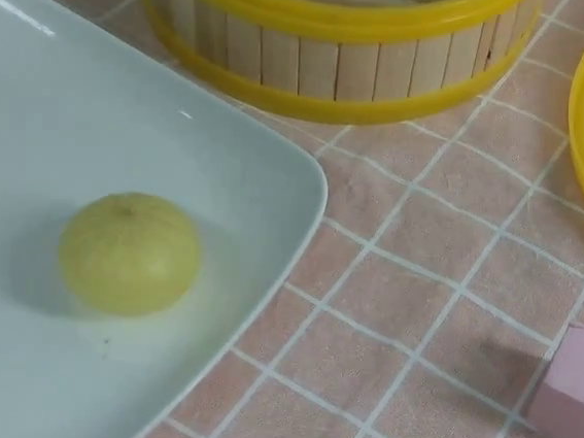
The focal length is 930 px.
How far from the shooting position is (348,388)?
38.7cm

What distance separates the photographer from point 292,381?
38.9 centimetres

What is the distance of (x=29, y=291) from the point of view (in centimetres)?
41.5

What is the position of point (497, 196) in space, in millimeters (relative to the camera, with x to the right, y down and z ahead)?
(101, -11, 453)

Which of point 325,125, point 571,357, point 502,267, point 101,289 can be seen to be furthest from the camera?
point 325,125

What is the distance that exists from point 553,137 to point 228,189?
171 mm

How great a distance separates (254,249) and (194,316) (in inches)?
1.65

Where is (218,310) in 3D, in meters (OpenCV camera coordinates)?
(-0.032, 0.040, 0.408)

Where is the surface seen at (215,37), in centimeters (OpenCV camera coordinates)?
(-3.7, -8.8, 47.3)

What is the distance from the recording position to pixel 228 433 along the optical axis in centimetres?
37.5

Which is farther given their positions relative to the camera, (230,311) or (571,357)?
(230,311)

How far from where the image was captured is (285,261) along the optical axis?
1.327 ft

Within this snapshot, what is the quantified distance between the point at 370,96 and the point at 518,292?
12.5cm

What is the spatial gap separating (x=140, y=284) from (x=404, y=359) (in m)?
0.114

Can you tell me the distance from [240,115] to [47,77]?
0.346ft

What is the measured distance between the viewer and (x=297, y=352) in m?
0.398

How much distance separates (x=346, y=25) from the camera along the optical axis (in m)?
0.437

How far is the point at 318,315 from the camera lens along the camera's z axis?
410 millimetres

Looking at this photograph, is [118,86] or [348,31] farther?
[118,86]

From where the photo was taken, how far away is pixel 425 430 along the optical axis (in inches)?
14.77

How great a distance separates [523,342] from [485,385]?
1.14 inches

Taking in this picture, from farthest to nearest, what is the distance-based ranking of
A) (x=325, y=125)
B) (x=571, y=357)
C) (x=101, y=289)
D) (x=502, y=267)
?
(x=325, y=125), (x=502, y=267), (x=101, y=289), (x=571, y=357)
